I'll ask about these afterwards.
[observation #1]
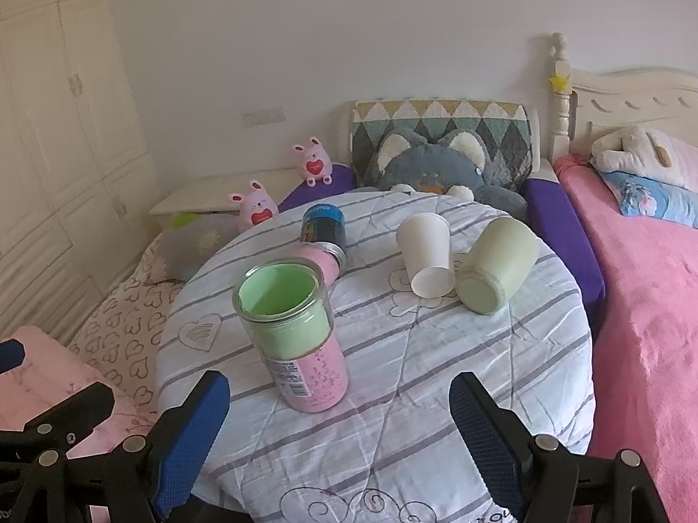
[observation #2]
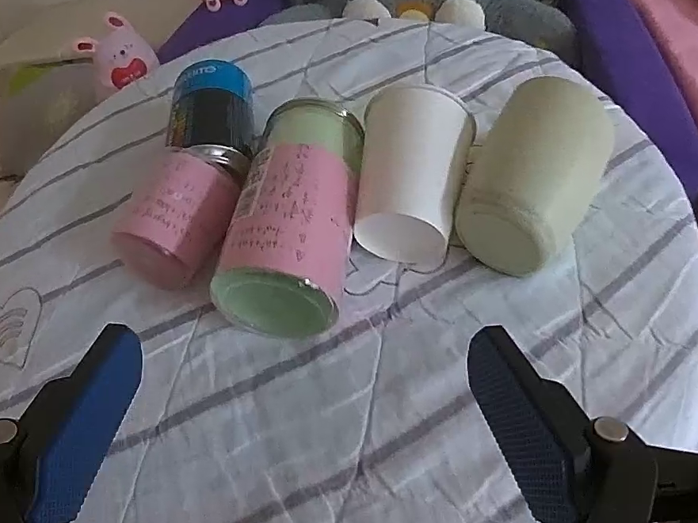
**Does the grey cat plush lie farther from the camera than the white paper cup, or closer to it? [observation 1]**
Farther

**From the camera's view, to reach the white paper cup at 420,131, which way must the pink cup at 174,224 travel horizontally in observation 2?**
Right

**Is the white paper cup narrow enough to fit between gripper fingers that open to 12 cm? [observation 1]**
Yes

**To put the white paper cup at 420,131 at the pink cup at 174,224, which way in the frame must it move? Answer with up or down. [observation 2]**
Down

